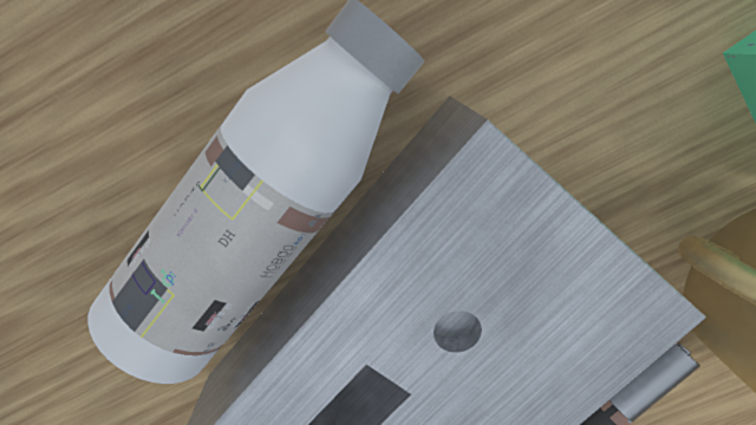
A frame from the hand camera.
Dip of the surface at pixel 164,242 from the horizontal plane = 40°
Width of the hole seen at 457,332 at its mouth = 0.6 inches
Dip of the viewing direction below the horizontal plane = 70°
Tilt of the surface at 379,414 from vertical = 1°
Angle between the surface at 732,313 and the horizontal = 88°
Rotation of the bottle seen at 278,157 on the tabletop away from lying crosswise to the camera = 50°
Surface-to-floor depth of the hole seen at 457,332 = 0.3 inches
